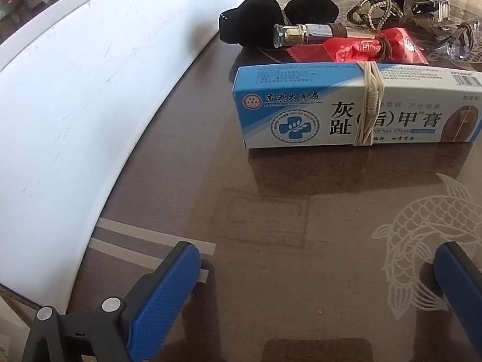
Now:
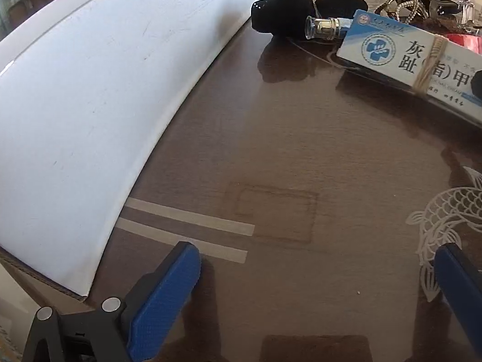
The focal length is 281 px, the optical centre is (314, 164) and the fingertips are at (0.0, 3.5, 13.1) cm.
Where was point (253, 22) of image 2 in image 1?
[221, 33]
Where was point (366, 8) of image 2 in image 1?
[338, 12]
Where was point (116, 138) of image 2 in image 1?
[83, 162]
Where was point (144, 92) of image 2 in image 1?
[109, 114]
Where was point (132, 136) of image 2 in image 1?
[99, 158]
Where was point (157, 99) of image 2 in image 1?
[123, 119]
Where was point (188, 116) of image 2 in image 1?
[157, 134]
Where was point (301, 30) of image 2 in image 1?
[270, 38]
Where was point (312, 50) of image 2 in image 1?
[281, 59]
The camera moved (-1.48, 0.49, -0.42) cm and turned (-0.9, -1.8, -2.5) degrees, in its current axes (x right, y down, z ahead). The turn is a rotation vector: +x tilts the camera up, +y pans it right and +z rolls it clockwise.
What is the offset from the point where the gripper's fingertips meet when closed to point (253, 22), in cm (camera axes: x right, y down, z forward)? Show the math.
Match in image 1: (221, 33)
Lens distortion: too large to triangulate
Depth ≈ 21.3 cm
Right of the camera ≈ -5.2 cm
Down from the camera ≈ -12.0 cm
From the fingertips = (right, down, depth) − fingertips = (-5.2, -12.0, 21.3) − (0.0, 3.5, 13.1) = (-5.2, -15.5, 8.2) cm
Between the fingers? no
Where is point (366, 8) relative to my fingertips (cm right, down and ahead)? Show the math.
Match in image 1: (338, 12)
Lens distortion: too large to triangulate
Depth ≈ 23.8 cm
Right of the camera ≈ 5.0 cm
Down from the camera ≈ -15.0 cm
From the fingertips = (right, down, depth) − fingertips = (5.0, -15.0, 23.8) − (0.0, 3.5, 13.1) = (5.0, -18.5, 10.7) cm
Between the fingers? no
